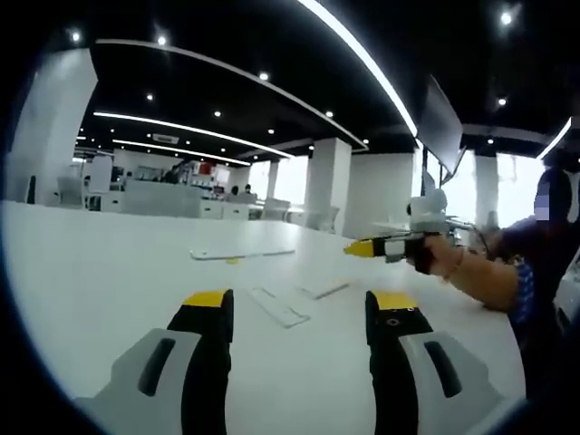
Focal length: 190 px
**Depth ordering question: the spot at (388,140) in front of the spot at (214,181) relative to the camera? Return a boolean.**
True

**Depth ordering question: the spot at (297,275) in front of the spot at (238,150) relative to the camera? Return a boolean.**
True

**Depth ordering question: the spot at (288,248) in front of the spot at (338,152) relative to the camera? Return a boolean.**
True

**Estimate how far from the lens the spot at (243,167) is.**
6.08 m.

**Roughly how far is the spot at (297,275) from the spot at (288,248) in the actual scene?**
0.25 m.

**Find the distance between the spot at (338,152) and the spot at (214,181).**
3.88 m.

